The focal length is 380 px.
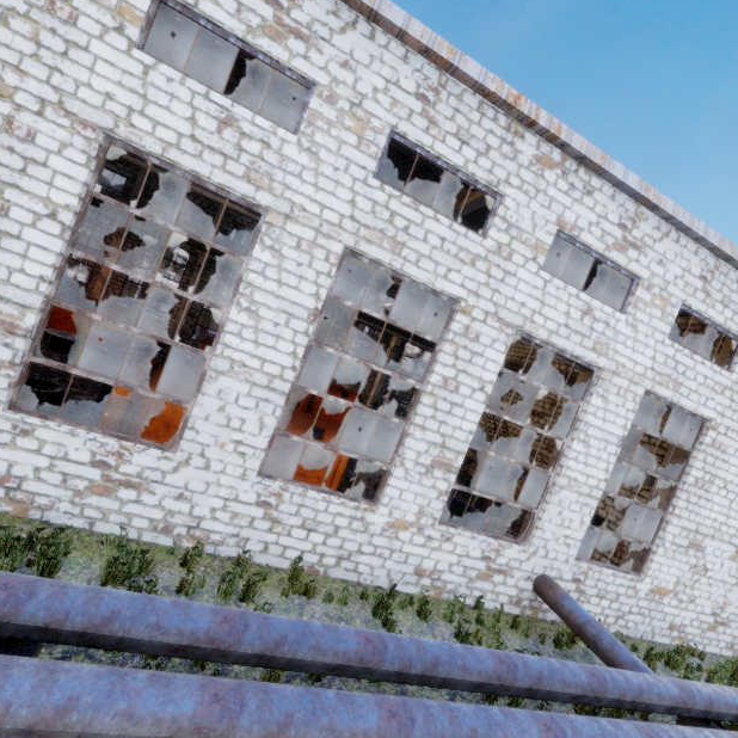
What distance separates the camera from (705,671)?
1135cm

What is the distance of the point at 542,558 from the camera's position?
1036 cm

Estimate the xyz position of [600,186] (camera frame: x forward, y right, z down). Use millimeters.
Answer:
(9178, 5534, -4372)

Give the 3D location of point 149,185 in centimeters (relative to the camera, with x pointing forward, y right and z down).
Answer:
(2222, -1289, -1078)

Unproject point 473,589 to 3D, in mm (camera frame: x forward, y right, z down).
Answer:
(9888, 2673, 5648)

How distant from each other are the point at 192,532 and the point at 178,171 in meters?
6.97

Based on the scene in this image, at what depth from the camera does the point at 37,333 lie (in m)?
6.69

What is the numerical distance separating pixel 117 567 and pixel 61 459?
230 cm

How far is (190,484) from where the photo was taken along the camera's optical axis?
7616 mm

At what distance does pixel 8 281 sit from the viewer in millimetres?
6343

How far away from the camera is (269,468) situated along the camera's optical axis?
10.9 metres

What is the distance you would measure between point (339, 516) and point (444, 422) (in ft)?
10.5

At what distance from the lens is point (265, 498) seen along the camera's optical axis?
26.5 ft

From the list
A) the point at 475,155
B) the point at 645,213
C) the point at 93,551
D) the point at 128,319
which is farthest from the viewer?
the point at 128,319

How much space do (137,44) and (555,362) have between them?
741 inches

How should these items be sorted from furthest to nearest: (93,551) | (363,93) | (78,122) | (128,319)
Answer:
(128,319) > (363,93) > (93,551) > (78,122)

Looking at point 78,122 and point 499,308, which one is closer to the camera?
point 78,122

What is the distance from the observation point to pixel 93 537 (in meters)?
7.10

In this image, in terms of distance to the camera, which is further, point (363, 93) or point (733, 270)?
point (733, 270)

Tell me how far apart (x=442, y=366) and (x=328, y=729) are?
6410 millimetres

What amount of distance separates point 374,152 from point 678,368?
32.9ft

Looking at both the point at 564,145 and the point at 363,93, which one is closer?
the point at 363,93

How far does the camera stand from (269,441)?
8.06m
